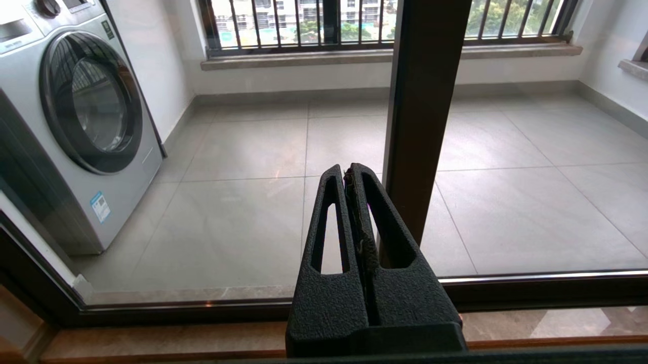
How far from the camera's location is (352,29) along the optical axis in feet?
6.305

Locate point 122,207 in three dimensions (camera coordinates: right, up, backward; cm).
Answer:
(-72.9, -9.0, -117.7)

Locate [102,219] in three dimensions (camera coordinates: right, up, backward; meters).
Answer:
(-0.730, -0.122, -1.070)

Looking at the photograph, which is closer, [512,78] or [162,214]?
[162,214]

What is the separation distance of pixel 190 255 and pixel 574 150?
1.747 m

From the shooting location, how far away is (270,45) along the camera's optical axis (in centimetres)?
195.0

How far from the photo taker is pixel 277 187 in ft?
4.534

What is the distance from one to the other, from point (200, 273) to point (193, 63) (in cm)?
124.0

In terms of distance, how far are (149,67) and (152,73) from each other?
31mm

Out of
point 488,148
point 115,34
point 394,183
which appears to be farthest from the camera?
point 488,148

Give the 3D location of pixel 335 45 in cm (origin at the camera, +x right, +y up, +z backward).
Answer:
(6.3, 80.9, -193.6)

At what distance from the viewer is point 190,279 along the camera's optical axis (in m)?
1.065

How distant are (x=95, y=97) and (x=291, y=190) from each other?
0.742 m

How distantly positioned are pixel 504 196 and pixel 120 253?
4.813ft

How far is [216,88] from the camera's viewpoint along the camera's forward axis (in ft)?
6.139

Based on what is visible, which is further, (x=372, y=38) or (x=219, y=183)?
(x=372, y=38)

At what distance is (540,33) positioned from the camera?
2.049m

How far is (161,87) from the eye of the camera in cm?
152.7

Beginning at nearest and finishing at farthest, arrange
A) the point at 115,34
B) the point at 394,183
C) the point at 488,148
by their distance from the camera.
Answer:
the point at 394,183 → the point at 115,34 → the point at 488,148

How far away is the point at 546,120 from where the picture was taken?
1.710 meters

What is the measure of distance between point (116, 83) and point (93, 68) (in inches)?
4.45

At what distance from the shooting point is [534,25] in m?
2.025

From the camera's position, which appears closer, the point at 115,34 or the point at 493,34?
the point at 115,34
